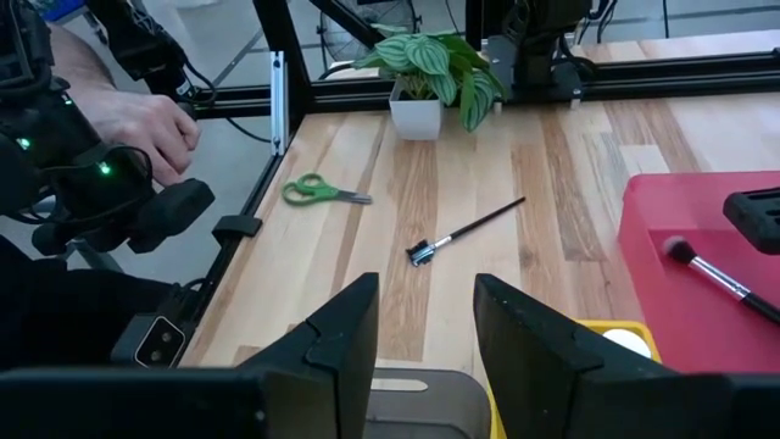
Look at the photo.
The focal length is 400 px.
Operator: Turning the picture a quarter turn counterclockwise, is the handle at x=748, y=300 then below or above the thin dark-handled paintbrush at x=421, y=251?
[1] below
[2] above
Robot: 2
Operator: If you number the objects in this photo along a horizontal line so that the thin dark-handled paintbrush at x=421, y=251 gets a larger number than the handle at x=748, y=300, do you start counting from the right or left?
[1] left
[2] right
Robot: 2
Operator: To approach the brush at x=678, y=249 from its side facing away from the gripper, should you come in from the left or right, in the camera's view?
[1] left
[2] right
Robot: 2
